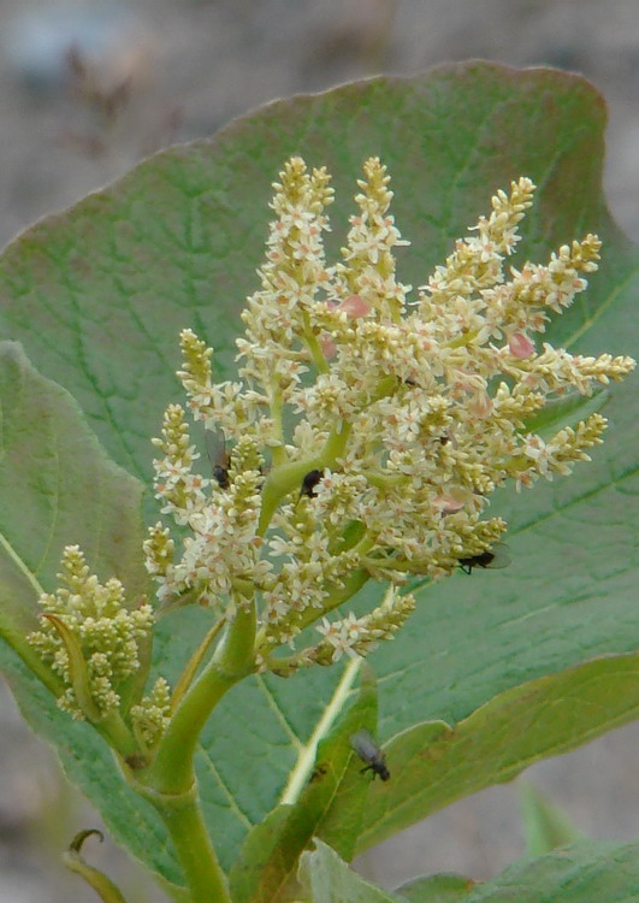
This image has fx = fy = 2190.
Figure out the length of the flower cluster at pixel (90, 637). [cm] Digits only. 1.7
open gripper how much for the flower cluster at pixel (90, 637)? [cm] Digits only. 1.2
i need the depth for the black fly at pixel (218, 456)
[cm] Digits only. 24.3
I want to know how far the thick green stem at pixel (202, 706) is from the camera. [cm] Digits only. 21.7
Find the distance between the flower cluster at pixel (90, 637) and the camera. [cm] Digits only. 21.4
